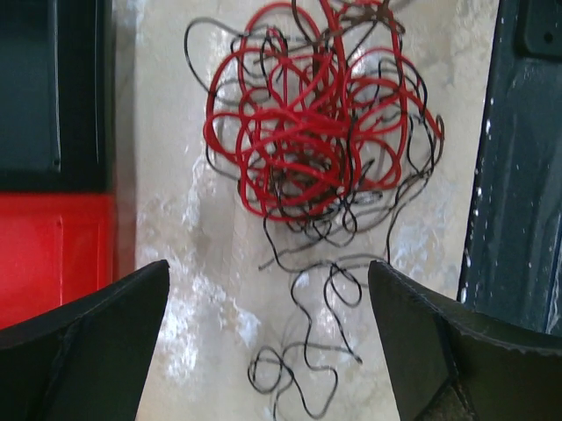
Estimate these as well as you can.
Say how far the surface at <140, 182> is from the surface at <190, 60>. Don't use digits.
Answer: eight centimetres
Camera-to-surface at <58, 328> range? Don't use digits.
Answer: eight centimetres
Can you measure the surface at <496, 104> to the surface at <182, 81>? Don't use digits.
Answer: twenty centimetres
